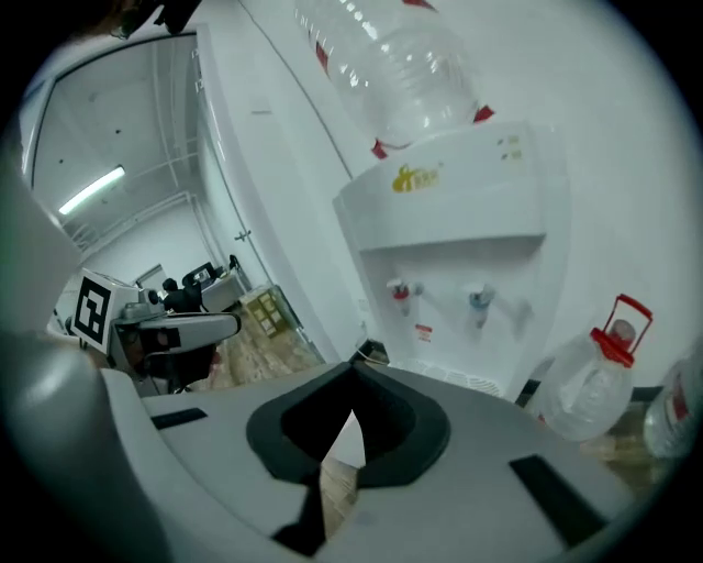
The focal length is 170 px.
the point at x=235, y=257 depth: 303.3 cm
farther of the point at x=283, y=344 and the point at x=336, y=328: the point at x=283, y=344
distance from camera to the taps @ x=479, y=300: 20.3 cm
